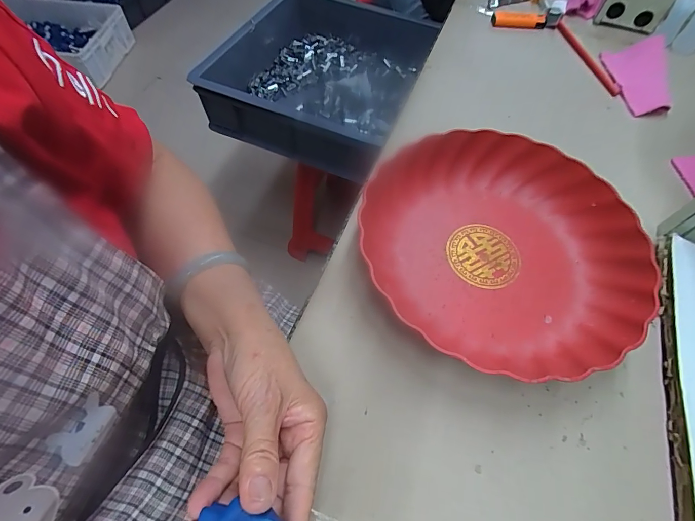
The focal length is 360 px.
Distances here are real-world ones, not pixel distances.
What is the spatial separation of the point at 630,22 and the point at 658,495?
653 millimetres

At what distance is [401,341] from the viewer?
30.3cm

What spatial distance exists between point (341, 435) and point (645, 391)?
249 mm

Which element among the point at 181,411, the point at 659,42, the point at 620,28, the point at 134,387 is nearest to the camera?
the point at 134,387

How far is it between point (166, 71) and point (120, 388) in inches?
71.49

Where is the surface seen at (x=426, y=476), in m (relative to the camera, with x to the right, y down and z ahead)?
(0.057, 0.155, 0.259)

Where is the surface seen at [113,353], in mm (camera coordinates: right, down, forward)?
(-139, 55, 213)

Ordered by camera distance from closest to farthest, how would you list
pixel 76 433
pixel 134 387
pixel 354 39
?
1. pixel 76 433
2. pixel 134 387
3. pixel 354 39

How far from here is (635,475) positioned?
0.864 feet

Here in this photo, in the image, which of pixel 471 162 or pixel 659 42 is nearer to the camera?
pixel 471 162

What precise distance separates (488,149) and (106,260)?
1.156ft

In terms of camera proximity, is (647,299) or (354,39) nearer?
(647,299)

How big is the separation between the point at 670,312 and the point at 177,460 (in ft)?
1.432

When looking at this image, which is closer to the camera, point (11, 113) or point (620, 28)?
point (11, 113)

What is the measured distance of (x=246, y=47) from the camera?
0.831 m

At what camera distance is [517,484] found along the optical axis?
25.8 centimetres

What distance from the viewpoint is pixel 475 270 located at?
0.340 meters

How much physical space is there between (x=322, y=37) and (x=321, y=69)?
0.074 m

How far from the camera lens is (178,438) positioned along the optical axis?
11.63 inches

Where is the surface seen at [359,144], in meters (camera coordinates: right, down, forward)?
(0.021, -0.204, 0.632)

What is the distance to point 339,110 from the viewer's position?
0.779 metres

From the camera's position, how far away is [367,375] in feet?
0.952

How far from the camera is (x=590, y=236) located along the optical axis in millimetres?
348
